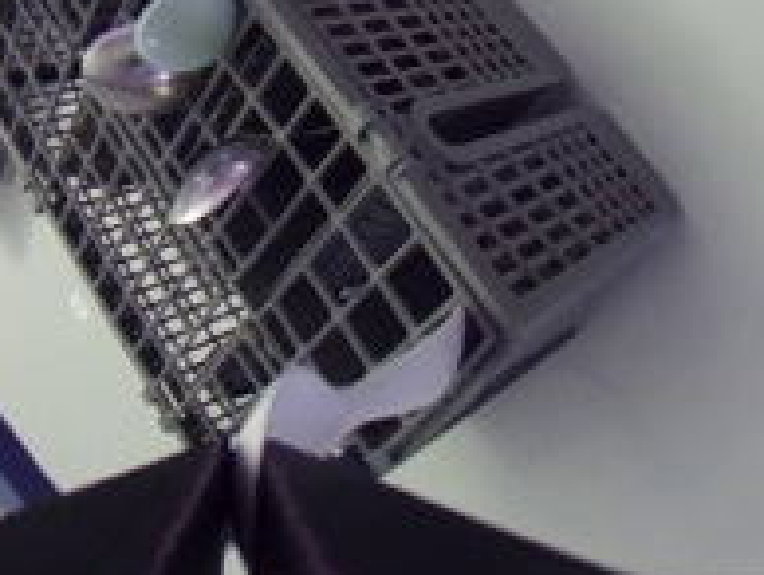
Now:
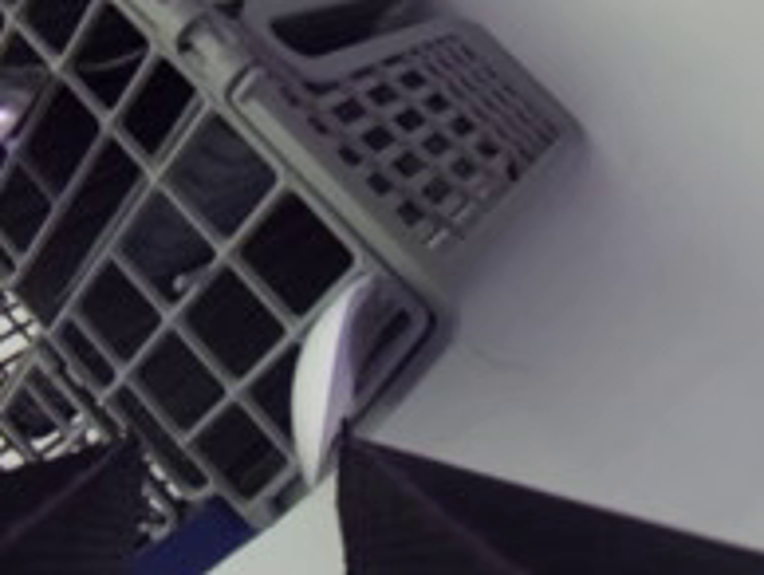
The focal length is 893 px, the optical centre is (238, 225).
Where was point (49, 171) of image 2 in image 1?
[267, 205]
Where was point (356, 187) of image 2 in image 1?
[466, 244]
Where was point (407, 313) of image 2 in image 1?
[484, 333]
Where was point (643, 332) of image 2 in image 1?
[717, 368]
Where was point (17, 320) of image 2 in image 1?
[233, 305]
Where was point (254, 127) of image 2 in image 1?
[401, 197]
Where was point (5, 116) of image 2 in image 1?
[243, 167]
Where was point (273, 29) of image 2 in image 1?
[431, 123]
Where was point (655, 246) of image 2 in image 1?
[731, 298]
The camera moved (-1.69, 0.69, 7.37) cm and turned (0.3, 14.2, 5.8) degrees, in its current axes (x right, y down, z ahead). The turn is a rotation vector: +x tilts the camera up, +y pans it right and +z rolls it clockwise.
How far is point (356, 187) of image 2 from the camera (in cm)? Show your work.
Same point in image 1: (466, 244)
Lens distortion: small
With the camera's turn undone = (466, 244) rotated by (-0.3, -14.2, -5.8) degrees = (241, 237)
Parallax in x = 241 - 356 = -115 px
Pixels from centre = 241 - 238 = 3 px
Depth = (focal length * move right - pixels from centre * move ahead) / parallax = (893 * (-1.69) - 3 * 7.37) / (-115) = (-1509.17 - 22.11) / (-115) = -1531.28 / (-115) = 13.3 cm
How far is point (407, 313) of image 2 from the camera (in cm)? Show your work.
Same point in image 1: (484, 333)
Lens distortion: small
With the camera's turn undone = (484, 333) rotated by (-0.3, -14.2, -5.8) degrees = (267, 320)
Parallax in x = 267 - 407 = -140 px
Pixels from centre = 267 - 238 = 29 px
Depth = (focal length * move right - pixels from centre * move ahead) / parallax = (893 * (-1.69) - 29 * 7.37) / (-140) = (-1509.17 - 213.73) / (-140) = -1722.9 / (-140) = 12.3 cm
